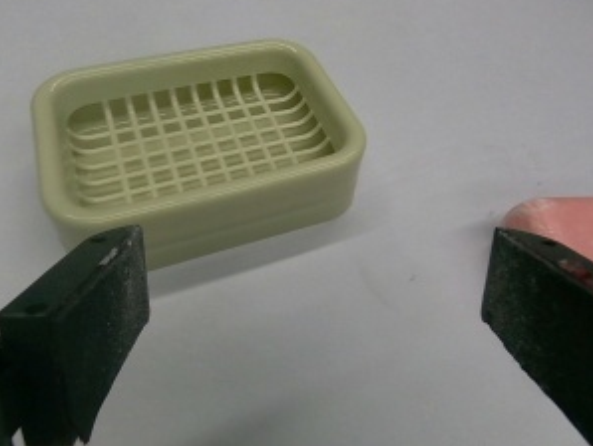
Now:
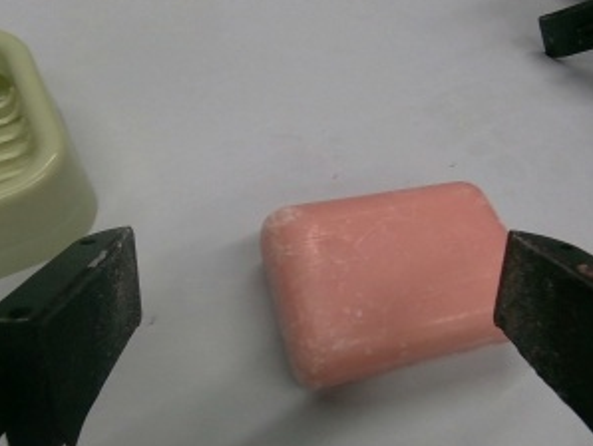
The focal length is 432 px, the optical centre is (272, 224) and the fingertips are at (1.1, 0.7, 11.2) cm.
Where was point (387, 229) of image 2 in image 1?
out of view
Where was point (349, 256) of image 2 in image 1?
out of view
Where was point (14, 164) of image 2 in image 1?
[303, 144]
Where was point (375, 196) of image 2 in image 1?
out of view
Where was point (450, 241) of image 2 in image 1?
out of view
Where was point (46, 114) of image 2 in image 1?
[345, 109]
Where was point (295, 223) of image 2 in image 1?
[550, 211]
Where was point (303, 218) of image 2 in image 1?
[556, 207]
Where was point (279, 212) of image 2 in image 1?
[533, 201]
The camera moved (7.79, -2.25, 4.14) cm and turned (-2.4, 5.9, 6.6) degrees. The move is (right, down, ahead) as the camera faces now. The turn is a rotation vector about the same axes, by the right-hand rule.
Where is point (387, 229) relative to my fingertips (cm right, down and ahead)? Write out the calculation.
In image 1: out of view, so can't triangulate
Depth by eye ≈ 12.8 cm
Right of the camera = (x − centre x) × depth ÷ focal length = (387 − 272) × 12.8 ÷ 432 = 3.4 cm
Down from the camera = (y − centre y) × depth ÷ focal length = (229 − 224) × 12.8 ÷ 432 = 0.1 cm
Offset = (right, down, depth) − fingertips = (3.4, 0.1, 12.8) − (1.1, 0.7, 11.2) = (2.3, -0.6, 1.6) cm
If I closed now, would that point be between the fingertips? no
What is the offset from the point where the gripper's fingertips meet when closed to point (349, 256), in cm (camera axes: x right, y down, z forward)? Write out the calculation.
In image 1: out of view, so can't triangulate
Depth by eye ≈ 12.2 cm
Right of the camera = (x − centre x) × depth ÷ focal length = (349 − 272) × 12.2 ÷ 432 = 2.2 cm
Down from the camera = (y − centre y) × depth ÷ focal length = (256 − 224) × 12.2 ÷ 432 = 0.9 cm
Offset = (right, down, depth) − fingertips = (2.2, 0.9, 12.2) − (1.1, 0.7, 11.2) = (1.1, 0.2, 1.0) cm
If I closed now, would that point be between the fingertips? maybe
